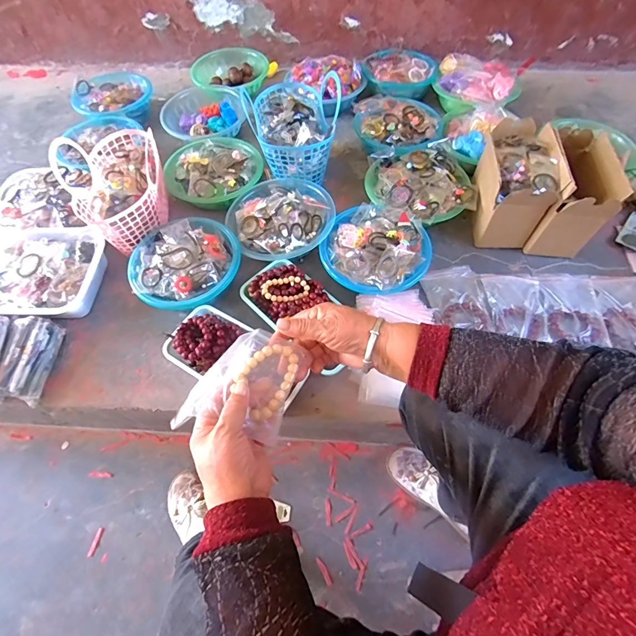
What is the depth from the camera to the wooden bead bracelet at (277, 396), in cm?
39.0
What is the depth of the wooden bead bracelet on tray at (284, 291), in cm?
70.3
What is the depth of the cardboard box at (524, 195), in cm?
80.6
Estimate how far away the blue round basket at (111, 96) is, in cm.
110.9
